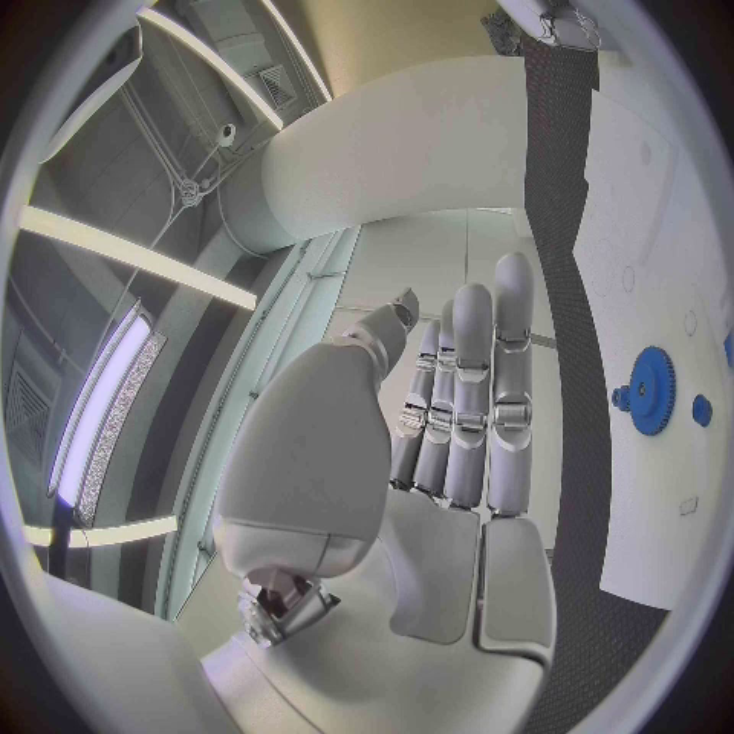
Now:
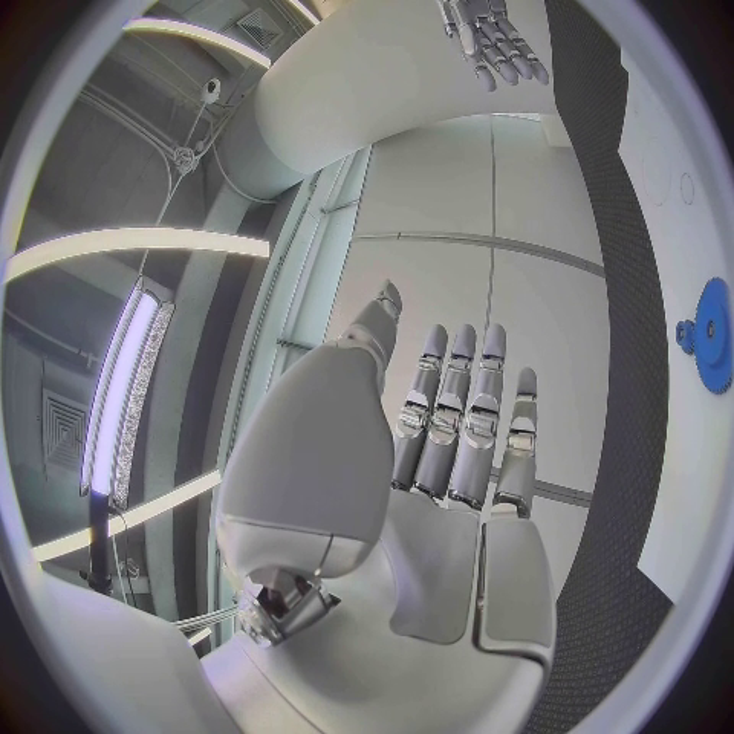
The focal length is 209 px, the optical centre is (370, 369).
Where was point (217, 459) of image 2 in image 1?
[174, 503]
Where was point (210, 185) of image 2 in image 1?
[207, 226]
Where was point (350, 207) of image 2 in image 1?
[336, 277]
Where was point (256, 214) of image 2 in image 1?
[246, 266]
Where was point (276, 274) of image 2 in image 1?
[257, 327]
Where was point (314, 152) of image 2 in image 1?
[308, 219]
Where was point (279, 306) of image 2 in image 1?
[256, 360]
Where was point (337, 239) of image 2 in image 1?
[319, 306]
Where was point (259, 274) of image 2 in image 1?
[241, 324]
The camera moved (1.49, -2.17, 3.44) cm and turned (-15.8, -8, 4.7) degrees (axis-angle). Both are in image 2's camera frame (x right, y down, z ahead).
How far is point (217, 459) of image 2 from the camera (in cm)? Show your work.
In image 1: (174, 503)
Lens distortion: too large to triangulate
Depth ≈ 152.6 cm
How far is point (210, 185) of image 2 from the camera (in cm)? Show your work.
In image 1: (207, 226)
Lens distortion: too large to triangulate
Depth ≈ 146.7 cm
